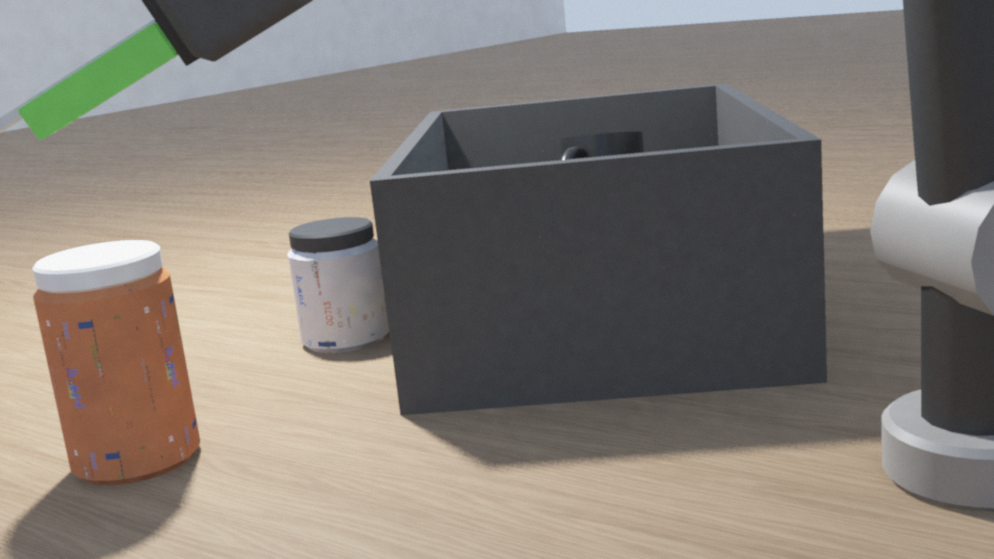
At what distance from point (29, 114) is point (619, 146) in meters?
0.588

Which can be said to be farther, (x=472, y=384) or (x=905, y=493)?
(x=472, y=384)

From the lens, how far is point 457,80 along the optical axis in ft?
11.745

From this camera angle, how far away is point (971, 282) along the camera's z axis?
0.539m

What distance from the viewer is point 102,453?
0.707 m

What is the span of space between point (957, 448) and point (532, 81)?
2.796 metres

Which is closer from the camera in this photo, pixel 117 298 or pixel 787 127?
pixel 117 298

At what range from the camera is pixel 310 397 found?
84.2cm

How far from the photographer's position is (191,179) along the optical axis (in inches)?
79.40

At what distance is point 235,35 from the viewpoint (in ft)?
1.294

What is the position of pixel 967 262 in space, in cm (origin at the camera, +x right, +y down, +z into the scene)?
(22.8, -0.8, 53.6)

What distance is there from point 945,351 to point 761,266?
18.1 centimetres

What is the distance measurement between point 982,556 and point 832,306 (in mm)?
414

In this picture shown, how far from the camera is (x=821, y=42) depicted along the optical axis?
3.598 m

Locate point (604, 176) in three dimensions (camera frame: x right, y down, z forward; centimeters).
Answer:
(7.2, -6.9, 73.5)

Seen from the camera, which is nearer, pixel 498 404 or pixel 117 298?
pixel 117 298

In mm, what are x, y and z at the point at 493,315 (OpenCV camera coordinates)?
(-2, 25, 764)

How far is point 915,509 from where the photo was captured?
0.583 meters

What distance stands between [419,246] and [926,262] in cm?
33.0

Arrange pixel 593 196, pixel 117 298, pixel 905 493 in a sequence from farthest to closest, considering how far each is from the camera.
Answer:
pixel 593 196
pixel 117 298
pixel 905 493

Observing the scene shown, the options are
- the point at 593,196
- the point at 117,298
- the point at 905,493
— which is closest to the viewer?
the point at 905,493

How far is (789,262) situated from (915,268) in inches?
6.55

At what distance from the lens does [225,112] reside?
3.274 meters
